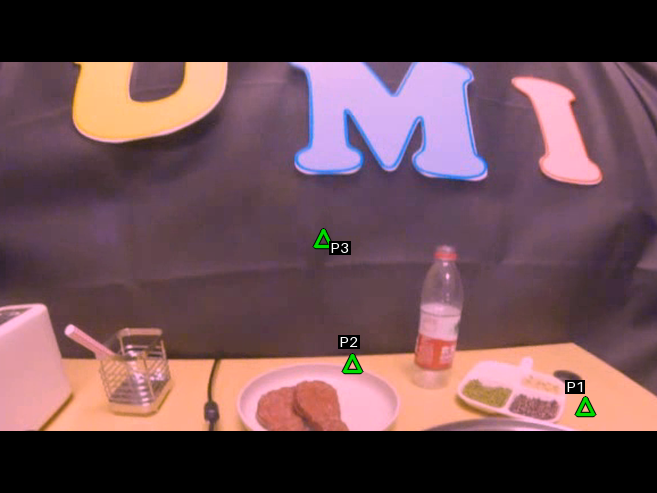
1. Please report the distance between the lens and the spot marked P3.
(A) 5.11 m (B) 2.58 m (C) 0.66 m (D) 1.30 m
C
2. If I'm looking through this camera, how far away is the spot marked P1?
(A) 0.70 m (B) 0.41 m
B
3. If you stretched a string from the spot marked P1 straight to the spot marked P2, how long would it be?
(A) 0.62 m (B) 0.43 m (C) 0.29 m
B
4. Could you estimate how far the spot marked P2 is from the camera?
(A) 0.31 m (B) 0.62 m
B
